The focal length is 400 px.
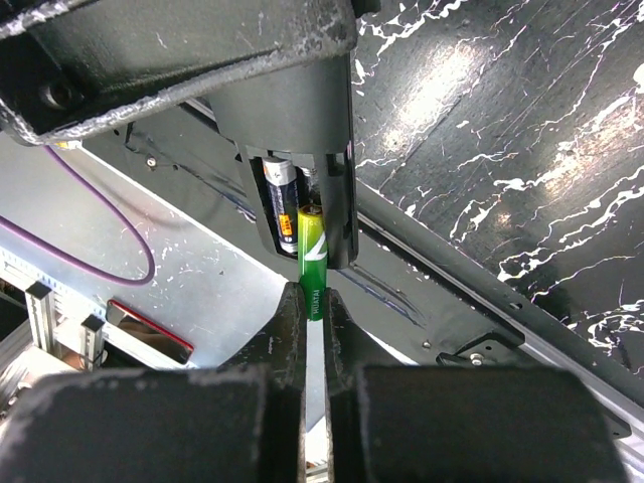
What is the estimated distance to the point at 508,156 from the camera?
0.29 m

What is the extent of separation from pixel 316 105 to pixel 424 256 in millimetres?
304

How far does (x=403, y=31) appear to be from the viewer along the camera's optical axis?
0.842 ft

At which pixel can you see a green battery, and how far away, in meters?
[312,260], 0.131 meters

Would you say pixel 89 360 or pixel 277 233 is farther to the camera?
pixel 89 360

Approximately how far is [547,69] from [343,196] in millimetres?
208

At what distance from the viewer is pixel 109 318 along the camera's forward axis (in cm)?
66.8

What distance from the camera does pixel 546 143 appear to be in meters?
0.27

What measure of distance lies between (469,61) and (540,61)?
4.2 centimetres

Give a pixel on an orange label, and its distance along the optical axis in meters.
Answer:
(285,223), 0.131 meters

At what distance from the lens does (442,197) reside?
0.33m

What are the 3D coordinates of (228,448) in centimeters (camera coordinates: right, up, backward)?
(-0.7, -1.6, -3.0)

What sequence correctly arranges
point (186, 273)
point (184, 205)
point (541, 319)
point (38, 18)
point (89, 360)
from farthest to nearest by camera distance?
point (89, 360), point (186, 273), point (184, 205), point (541, 319), point (38, 18)

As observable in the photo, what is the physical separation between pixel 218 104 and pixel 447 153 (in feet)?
0.76

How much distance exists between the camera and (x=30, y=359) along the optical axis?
851mm

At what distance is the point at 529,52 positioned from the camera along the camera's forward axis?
24.1 centimetres

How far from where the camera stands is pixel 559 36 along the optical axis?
231 millimetres

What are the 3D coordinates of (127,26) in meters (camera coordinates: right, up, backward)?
(-0.042, 0.046, -0.083)

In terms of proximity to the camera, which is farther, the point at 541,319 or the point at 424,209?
the point at 541,319
